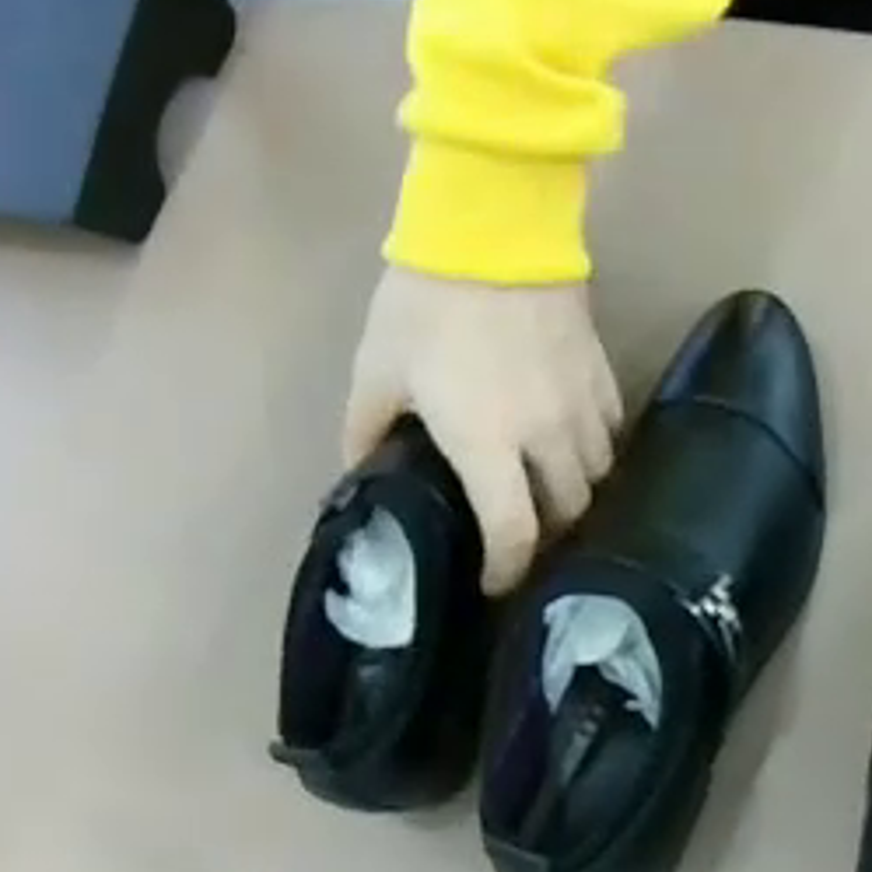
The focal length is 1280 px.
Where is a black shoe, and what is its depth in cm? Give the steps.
Pixel: (684, 572)
Opposite edges: (552, 554), (770, 659)
Apparent span = √((770 − 552)² + (659 − 554)²) = 242 px
Real span ≈ 9.4 cm
Distance from the camera = focal length × real span / apparent span = 1280 × 9.4 / 242 = 49.7 cm
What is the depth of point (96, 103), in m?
0.637
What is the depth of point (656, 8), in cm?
45.2
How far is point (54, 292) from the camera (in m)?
0.707
